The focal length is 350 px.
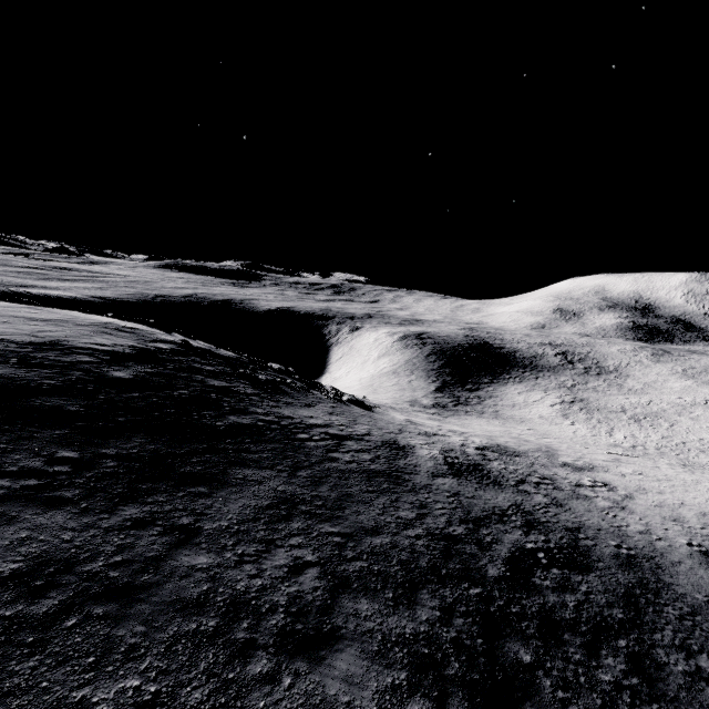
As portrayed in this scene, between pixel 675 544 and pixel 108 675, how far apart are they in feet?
70.1

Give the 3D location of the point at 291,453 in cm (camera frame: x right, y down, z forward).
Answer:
(-264, 418, 1496)

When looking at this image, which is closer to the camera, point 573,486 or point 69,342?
point 69,342

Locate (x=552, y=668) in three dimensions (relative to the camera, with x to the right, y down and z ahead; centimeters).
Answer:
(489, 777, 877)

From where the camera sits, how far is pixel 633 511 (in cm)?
1848

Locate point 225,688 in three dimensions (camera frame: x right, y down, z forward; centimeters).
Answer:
(-232, 600, 637)

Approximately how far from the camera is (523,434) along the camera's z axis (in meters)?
42.5

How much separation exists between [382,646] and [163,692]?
14.6ft

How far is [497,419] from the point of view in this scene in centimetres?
5122

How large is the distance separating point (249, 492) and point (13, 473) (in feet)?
20.4

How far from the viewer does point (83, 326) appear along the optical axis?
72.5 feet

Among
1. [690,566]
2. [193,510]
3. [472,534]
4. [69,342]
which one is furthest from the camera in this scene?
[69,342]

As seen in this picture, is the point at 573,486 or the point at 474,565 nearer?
the point at 474,565

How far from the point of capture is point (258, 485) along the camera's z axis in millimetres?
12195

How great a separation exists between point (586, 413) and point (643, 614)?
4971 centimetres

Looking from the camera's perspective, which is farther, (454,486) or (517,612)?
(454,486)

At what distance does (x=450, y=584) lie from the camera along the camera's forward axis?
34.6 feet

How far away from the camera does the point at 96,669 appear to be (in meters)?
6.05

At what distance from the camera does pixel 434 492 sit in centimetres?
1559

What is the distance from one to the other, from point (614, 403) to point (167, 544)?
6801 centimetres

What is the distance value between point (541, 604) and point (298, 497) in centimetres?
819

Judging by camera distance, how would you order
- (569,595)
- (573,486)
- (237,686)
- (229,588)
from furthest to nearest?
(573,486) > (569,595) > (229,588) > (237,686)

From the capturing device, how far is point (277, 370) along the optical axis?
98.4ft
